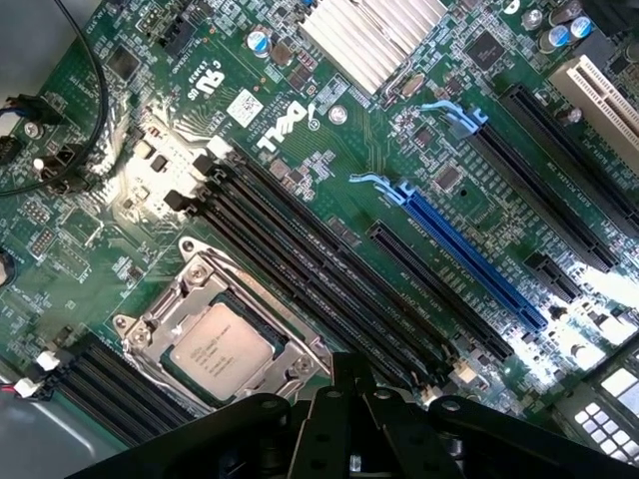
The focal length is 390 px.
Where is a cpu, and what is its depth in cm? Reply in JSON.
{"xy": [218, 349], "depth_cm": 19.1}
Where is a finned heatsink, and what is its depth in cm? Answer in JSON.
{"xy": [373, 35], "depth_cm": 15.8}
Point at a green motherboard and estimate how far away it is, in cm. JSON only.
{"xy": [328, 151], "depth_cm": 17.6}
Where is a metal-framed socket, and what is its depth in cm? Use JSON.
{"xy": [160, 323], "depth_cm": 19.2}
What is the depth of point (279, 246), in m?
0.181
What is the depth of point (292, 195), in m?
0.180
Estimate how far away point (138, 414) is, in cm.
20.5
